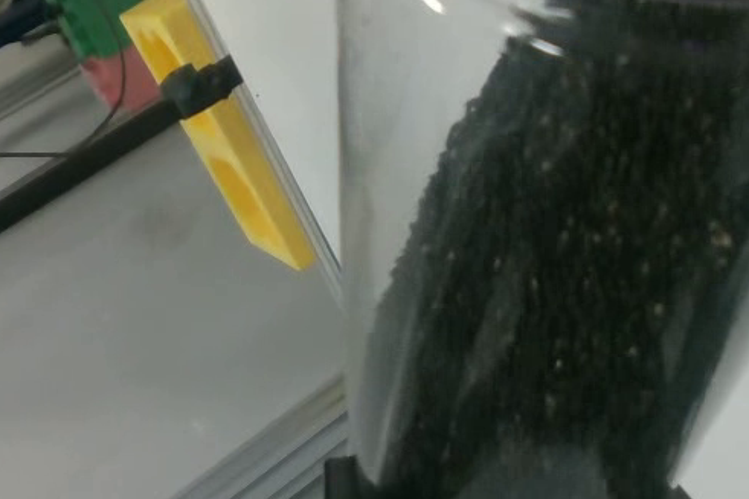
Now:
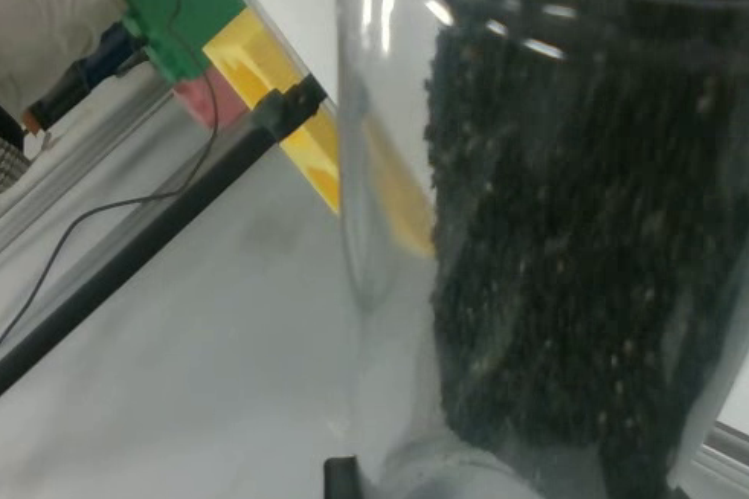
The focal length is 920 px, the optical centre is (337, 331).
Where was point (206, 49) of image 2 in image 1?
[124, 18]
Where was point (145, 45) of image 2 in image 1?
[59, 15]
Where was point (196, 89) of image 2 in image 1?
[104, 68]
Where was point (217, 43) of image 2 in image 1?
[136, 12]
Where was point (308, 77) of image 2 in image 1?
[227, 58]
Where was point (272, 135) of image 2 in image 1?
[178, 109]
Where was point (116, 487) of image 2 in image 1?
out of view
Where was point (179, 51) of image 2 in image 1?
[94, 25]
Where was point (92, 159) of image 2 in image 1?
out of view
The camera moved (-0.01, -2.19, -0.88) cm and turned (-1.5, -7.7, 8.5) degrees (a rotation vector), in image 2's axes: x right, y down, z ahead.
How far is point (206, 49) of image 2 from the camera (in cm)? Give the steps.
In image 1: (124, 18)
Lens distortion: small
Corrected for the turn = (124, 18) rotated by (1.5, 7.7, -8.5) degrees = (205, 25)
Disparity in y = 25 - 49 = -24 px
Pixels from centre = 25 - 331 = -306 px
Depth = (focal length * move down - pixels from centre * move ahead) / disparity = (920 * (-2.19) - (-306) * (-0.88)) / (-24) = (-2014.8 - 269.28) / (-24) = -2284.08 / (-24) = 95.2 cm
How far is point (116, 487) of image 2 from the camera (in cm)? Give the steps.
In image 1: out of view, so can't triangulate
Depth by eye ~ 135.4 cm
